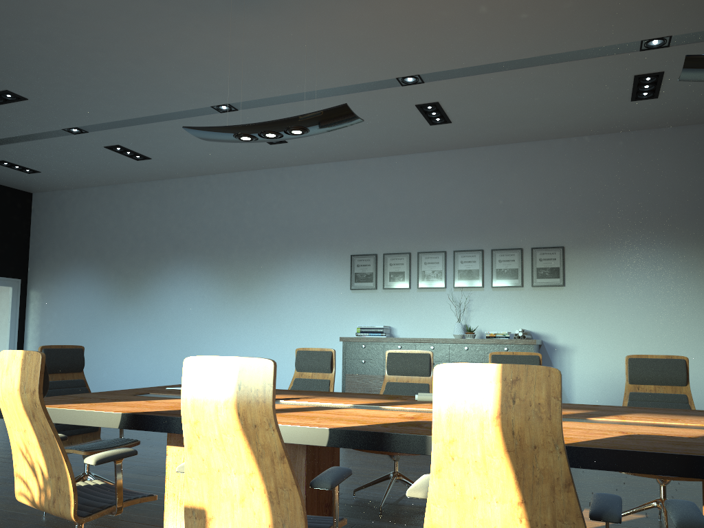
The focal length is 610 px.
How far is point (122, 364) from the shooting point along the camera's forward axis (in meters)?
9.76

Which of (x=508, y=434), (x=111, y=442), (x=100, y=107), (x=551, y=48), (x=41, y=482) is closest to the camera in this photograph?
(x=508, y=434)

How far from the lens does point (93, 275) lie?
10.1m

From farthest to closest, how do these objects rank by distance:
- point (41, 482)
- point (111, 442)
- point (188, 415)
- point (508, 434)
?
point (111, 442), point (41, 482), point (188, 415), point (508, 434)

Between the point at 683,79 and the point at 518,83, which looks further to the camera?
the point at 518,83

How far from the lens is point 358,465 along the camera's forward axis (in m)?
5.85

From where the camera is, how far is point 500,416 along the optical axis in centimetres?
187

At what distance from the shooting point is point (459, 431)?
6.34 feet

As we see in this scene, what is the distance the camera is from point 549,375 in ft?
6.00

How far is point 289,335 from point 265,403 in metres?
6.54

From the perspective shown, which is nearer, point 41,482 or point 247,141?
point 41,482

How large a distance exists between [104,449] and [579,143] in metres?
6.22

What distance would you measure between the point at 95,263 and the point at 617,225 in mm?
7966

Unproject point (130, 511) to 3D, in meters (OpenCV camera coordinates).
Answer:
(-1.52, 1.50, 4.18)

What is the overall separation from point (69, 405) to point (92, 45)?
3395 mm

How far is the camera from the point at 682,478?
11.8 ft

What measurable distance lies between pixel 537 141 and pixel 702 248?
7.43 ft

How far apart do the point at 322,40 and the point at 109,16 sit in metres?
1.70

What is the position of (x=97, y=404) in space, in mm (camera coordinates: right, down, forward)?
(-1470, 651, 3524)

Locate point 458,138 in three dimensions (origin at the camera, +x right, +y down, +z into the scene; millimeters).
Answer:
(1320, -1908, 7566)

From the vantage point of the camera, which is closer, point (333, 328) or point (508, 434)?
point (508, 434)

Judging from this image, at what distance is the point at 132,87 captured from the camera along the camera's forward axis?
20.3 ft

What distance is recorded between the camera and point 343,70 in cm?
571
